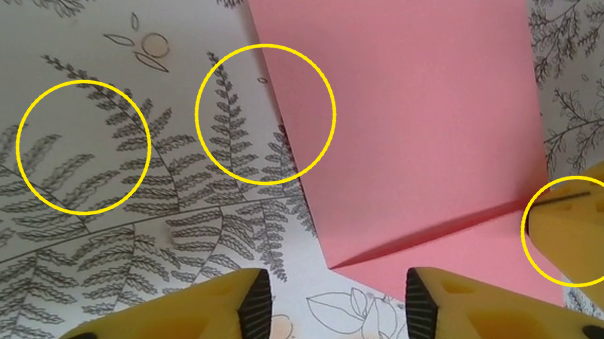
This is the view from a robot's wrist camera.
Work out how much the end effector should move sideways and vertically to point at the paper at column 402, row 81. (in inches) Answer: 0.9 in right, then 1.0 in up.
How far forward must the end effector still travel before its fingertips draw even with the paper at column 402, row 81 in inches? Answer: 2.6 in.
